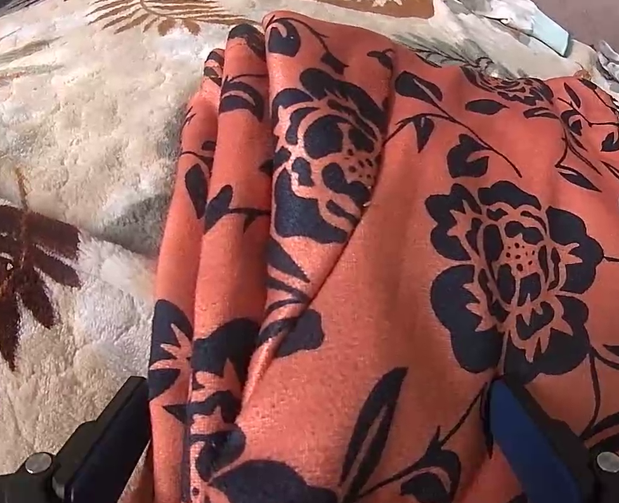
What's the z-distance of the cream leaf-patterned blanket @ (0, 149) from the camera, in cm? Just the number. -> 14.4
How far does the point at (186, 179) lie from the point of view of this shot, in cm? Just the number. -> 11.6
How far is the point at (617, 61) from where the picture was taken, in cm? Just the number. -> 35.0
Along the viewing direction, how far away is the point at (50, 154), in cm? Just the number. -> 15.4
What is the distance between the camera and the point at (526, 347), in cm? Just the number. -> 9.7
